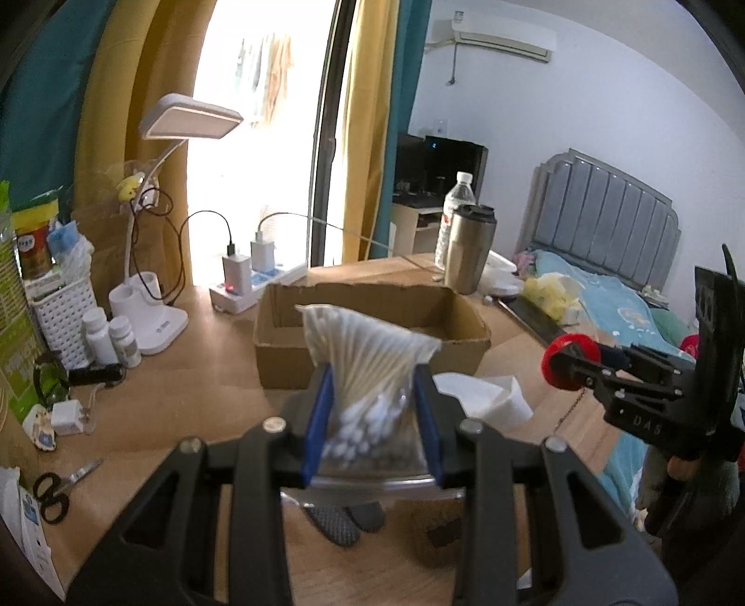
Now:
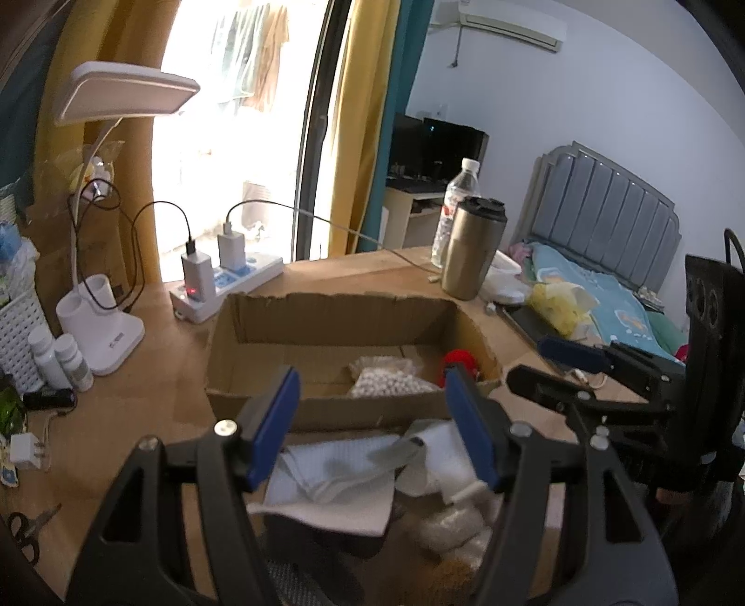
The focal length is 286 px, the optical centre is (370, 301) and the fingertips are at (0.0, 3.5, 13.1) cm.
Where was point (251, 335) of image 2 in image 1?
[285, 320]
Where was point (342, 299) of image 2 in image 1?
[360, 288]
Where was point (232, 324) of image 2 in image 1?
[270, 309]
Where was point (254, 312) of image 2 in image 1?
[289, 299]
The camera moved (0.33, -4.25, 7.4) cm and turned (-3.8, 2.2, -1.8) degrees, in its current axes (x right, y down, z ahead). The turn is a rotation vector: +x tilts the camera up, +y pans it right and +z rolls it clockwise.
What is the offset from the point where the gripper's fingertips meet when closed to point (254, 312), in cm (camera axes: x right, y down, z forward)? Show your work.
Match in image 1: (289, 299)
Lens distortion: small
With the camera's turn undone = (289, 299) rotated by (3.8, -2.2, 1.8) degrees = (277, 277)
Shift in y = 277 − 312 = -35 px
Pixels from centre = 277 − 301 = -24 px
Depth = (focal length × move down − pixels from centre × move ahead) ÷ shift = (286 × (-4.25) − (-24) × 7.4) ÷ (-35) = (-1215.5 − (-177.6)) ÷ (-35) = -1037.9 ÷ (-35) = 29.7 cm
Right of the camera ≈ -12.7 cm
Down from the camera ≈ 1.3 cm
Offset = (right, down, depth) − fingertips = (-12.7, 1.3, 29.7) − (0.0, 3.5, 13.1) = (-12.7, -2.2, 16.6) cm
Is that point where the fingertips would close? no
